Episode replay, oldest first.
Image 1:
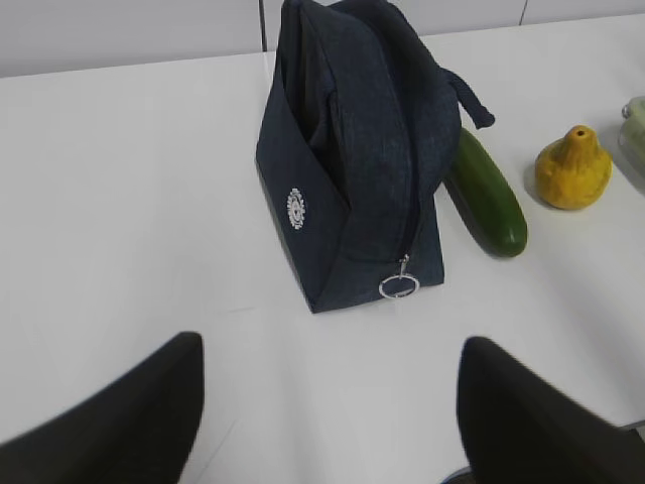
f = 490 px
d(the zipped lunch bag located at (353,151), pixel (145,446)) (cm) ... 24.0
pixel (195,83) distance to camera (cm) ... 62.4
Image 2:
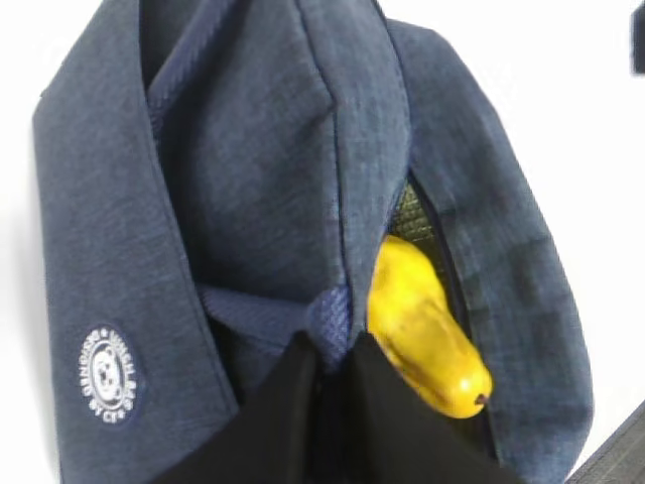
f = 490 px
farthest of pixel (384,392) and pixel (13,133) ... pixel (13,133)
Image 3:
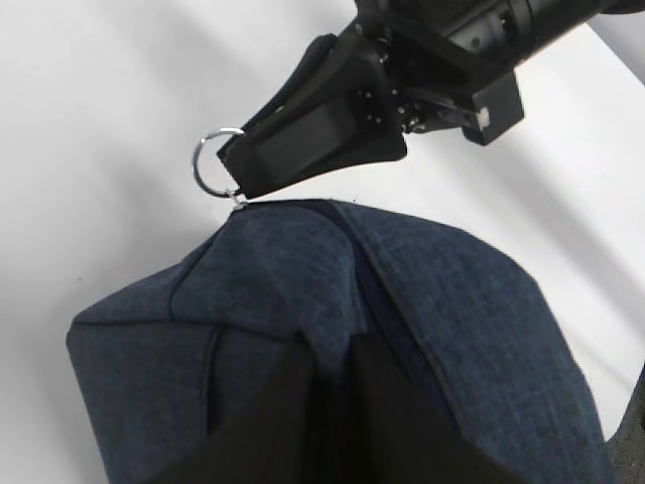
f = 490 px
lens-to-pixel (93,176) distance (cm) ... 31.0
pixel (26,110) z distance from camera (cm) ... 30.8
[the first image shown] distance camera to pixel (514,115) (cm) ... 58.3
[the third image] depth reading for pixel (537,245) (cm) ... 42.9
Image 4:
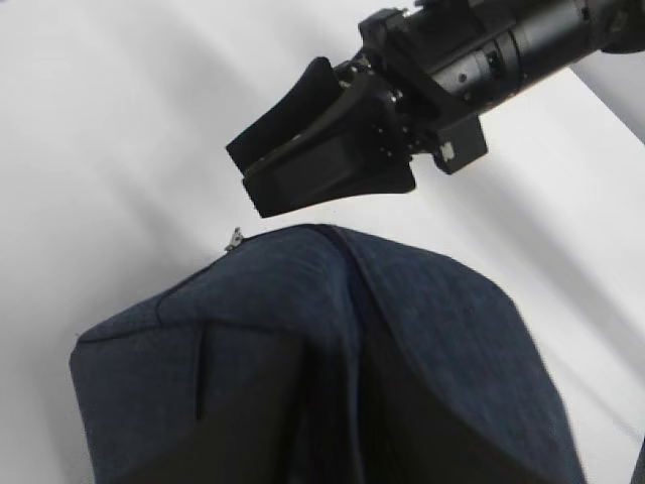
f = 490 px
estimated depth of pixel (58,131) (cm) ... 32.2
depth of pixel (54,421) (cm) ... 26.0
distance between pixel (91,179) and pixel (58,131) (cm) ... 3.9
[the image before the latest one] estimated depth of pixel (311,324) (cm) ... 10.0
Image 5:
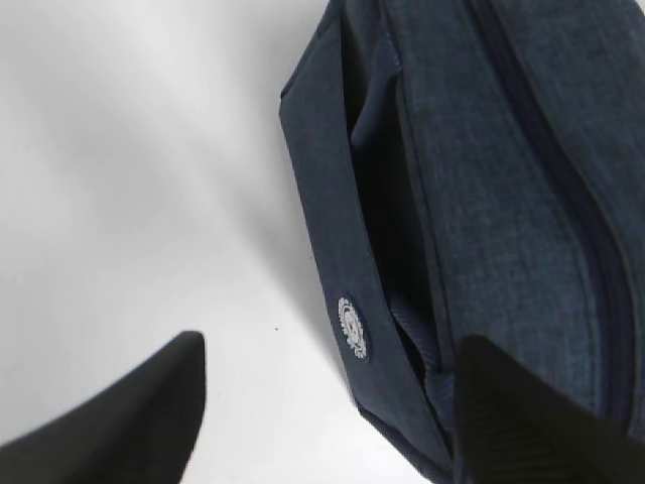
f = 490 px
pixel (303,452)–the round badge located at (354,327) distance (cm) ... 13.8
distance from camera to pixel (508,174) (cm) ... 13.3
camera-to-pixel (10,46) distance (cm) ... 31.7
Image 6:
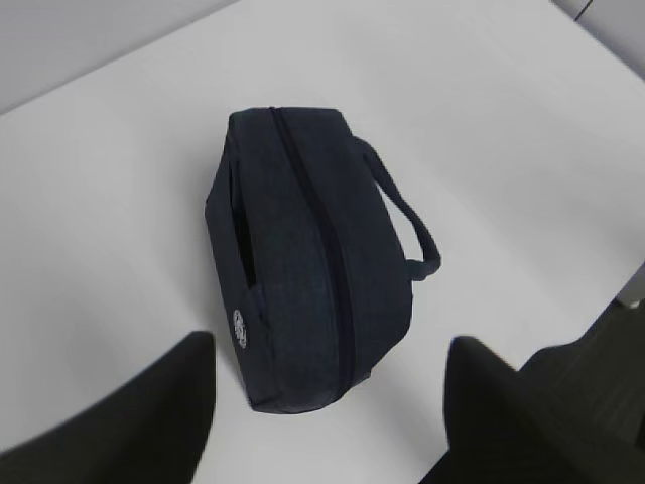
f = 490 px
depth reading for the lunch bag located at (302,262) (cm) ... 31.3
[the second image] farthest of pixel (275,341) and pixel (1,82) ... pixel (1,82)
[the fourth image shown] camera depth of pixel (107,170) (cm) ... 32.4
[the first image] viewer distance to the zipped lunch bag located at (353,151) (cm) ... 29.4
